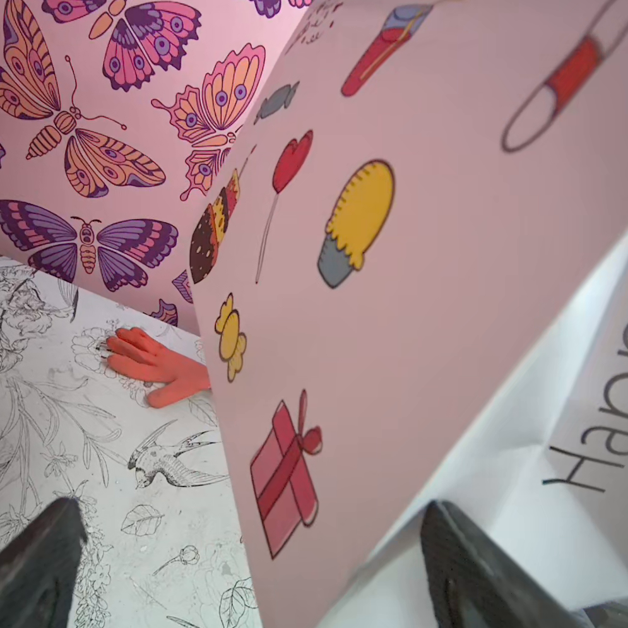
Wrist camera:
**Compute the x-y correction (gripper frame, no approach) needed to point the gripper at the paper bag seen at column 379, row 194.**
0.030 m right; 0.059 m up

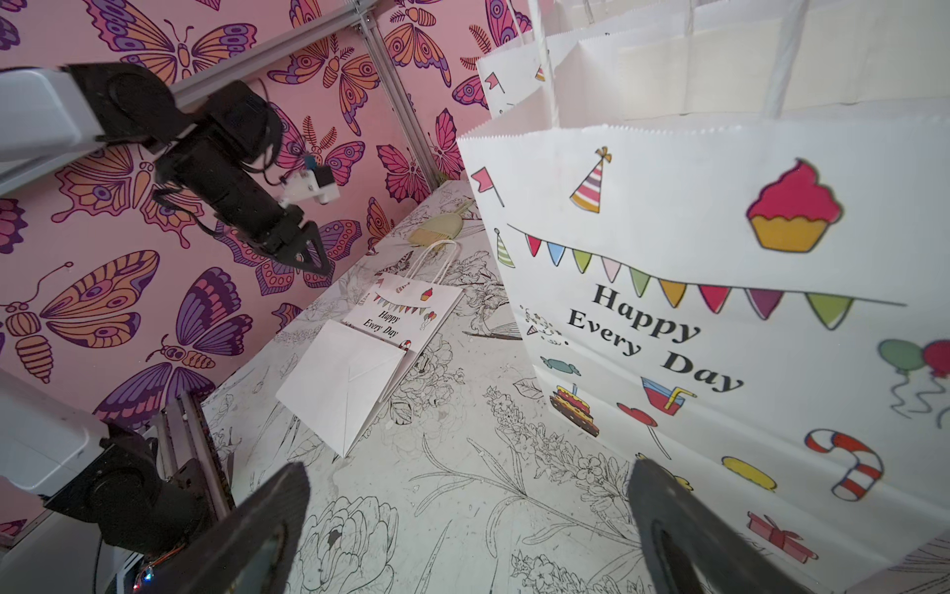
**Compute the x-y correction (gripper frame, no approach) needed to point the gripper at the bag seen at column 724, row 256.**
0.094 m right; 0.044 m up

